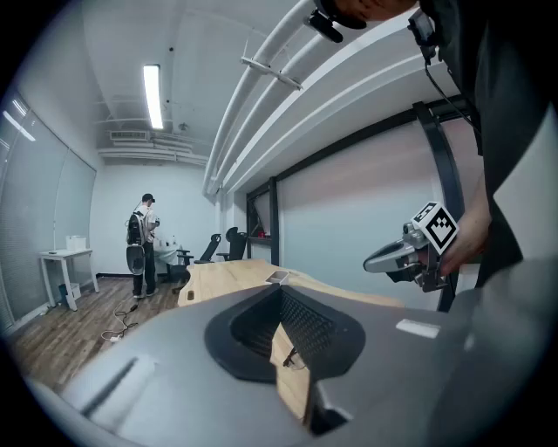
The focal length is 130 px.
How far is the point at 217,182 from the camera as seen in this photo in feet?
8.612

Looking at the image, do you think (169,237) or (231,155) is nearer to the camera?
(231,155)

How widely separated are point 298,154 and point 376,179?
823 millimetres

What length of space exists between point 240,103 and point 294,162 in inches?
34.34

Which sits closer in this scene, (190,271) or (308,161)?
(190,271)

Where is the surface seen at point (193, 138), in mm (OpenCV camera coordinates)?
(-2223, -2204, 2791)

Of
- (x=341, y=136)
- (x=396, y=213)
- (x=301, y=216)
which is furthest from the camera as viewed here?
(x=301, y=216)

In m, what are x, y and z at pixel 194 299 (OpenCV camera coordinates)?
(-0.413, 0.386, 0.534)

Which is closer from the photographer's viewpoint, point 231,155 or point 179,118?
point 231,155

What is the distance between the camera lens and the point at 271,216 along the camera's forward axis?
1.896m

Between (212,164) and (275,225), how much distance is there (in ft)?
4.675

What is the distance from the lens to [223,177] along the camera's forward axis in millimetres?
2371

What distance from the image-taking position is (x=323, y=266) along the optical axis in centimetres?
124.7

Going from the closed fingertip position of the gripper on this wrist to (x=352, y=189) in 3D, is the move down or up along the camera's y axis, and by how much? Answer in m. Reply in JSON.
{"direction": "up", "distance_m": 0.317}

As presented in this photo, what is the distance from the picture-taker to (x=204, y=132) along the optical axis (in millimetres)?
2641

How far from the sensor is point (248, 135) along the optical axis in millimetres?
1268

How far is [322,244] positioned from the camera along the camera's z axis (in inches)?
50.19

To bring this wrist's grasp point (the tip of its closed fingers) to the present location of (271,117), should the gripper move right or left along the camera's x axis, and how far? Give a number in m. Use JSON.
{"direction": "left", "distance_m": 0.069}

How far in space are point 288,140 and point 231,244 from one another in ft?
4.207

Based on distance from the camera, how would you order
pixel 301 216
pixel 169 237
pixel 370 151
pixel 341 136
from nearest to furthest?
pixel 370 151
pixel 341 136
pixel 301 216
pixel 169 237

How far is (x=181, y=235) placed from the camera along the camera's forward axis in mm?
2963

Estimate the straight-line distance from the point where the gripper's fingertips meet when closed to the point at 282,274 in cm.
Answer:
68.0

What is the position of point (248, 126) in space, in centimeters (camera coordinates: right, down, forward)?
(-28.7, -94.5, 112.0)

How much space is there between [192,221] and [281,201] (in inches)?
105.92

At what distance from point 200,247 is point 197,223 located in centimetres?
64.1

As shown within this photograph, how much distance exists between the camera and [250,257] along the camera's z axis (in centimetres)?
280.4

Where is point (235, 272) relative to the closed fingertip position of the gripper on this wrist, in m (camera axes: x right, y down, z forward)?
(-0.348, 0.363, 0.887)
